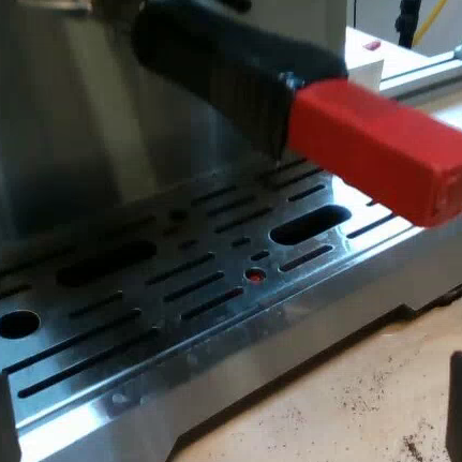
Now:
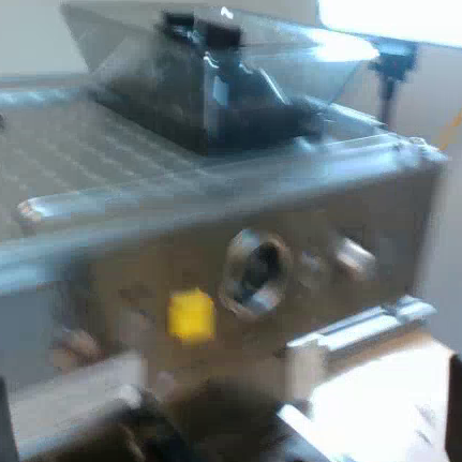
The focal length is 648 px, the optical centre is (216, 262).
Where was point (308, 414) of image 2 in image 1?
hidden
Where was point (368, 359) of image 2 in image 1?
[432, 112]
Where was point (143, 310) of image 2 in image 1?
out of view
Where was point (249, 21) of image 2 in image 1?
out of view
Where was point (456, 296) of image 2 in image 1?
out of view
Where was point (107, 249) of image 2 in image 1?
out of view
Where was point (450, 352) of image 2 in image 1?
out of view
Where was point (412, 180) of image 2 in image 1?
out of view
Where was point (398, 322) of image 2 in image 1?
out of view
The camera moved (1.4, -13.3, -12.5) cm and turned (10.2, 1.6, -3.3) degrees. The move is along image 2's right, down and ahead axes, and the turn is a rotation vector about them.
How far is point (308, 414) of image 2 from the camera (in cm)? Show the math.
Match in image 1: hidden, so can't triangulate
Depth by eye ≈ 67.0 cm
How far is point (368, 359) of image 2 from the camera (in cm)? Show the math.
Match in image 1: (432, 112)
Lens distortion: small
Without the rotation = (432, 112) rotated by (-10.2, -1.6, 3.3) degrees = (412, 242)
Disparity in y = 242 − 359 = -117 px
Pixels from centre = 242 − 262 = -20 px
Depth = (focal length × move down − pixels from centre × move ahead) ÷ disparity = (648 × (-13.3) − (-20) × (-12.5)) ÷ (-117) = (-8618.4 − 250) ÷ (-117) = -8868.4 ÷ (-117) = 75.8 cm
